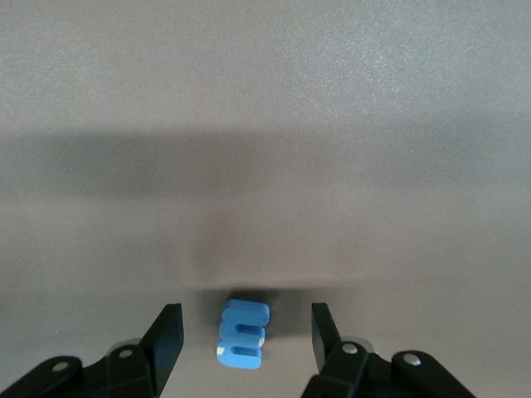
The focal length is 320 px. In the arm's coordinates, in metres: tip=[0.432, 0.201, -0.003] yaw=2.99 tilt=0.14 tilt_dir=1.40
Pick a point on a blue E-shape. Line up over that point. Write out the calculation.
Blue E-shape: pixel (242, 334)
Going straight down, the gripper lands at: (246, 317)
Offset right in the image ≈ -0.001 m
Offset up in the image ≈ -0.004 m
Image right, in the arm's axes = (cos(yaw), sin(yaw)) = (cos(2.99), sin(2.99)) = (-0.989, 0.151)
Image up, in the arm's axes = (-sin(yaw), cos(yaw)) = (-0.151, -0.989)
Move = offset right * image right + offset up * image up = -0.001 * (-0.989, 0.151) + (-0.004) * (-0.151, -0.989) = (0.002, 0.004) m
Target = tip + move = (0.432, 0.201) + (0.002, 0.004) = (0.434, 0.205) m
Distance to move = sqrt(0.002^2 + 0.004^2) = 0.004 m
Lined up before the move (within 0.02 m)? 0.004 < 0.02, so yes
